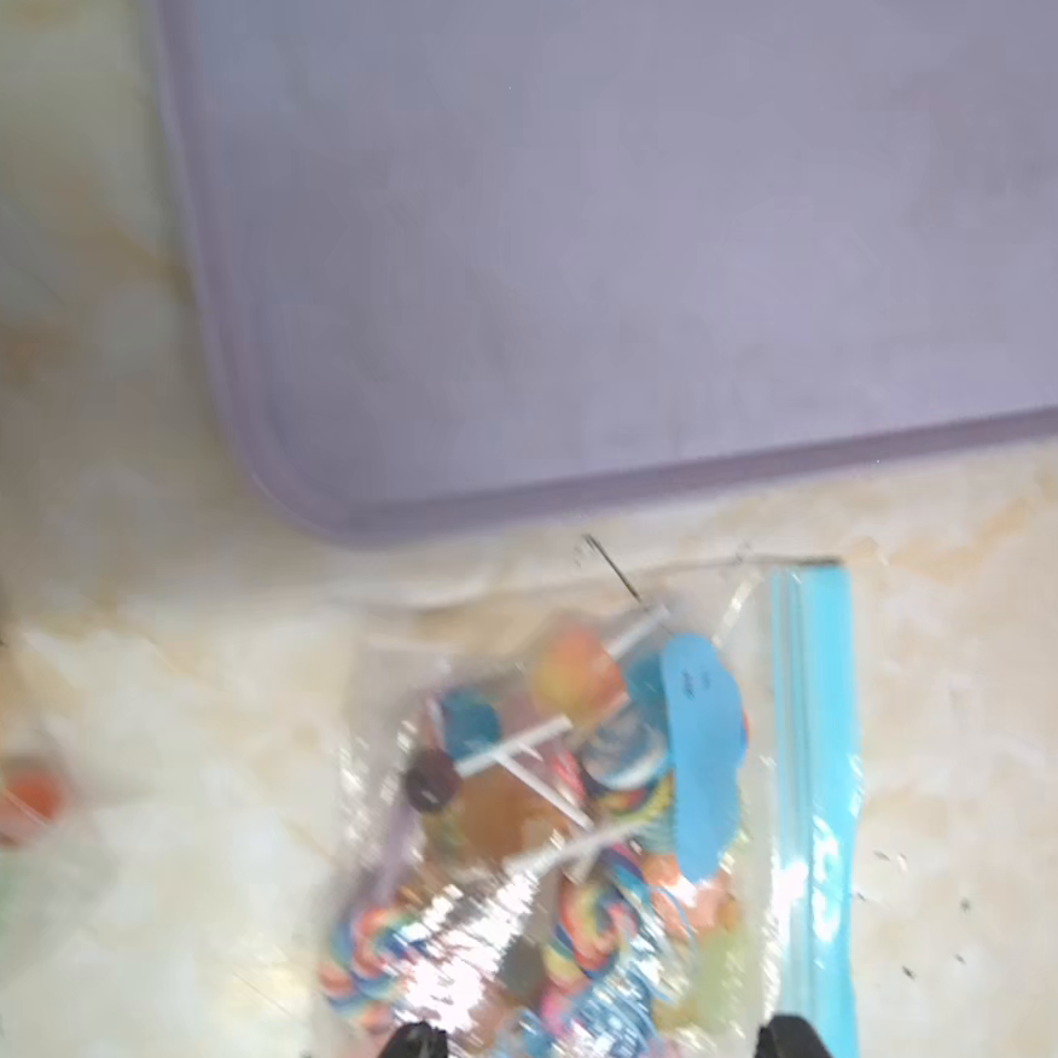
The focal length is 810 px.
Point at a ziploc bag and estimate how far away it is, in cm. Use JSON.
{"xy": [593, 896], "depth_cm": 21.6}
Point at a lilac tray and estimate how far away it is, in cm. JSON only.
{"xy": [649, 207], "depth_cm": 20.8}
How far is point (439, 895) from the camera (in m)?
0.214
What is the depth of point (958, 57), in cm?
21.9
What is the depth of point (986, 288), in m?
0.227
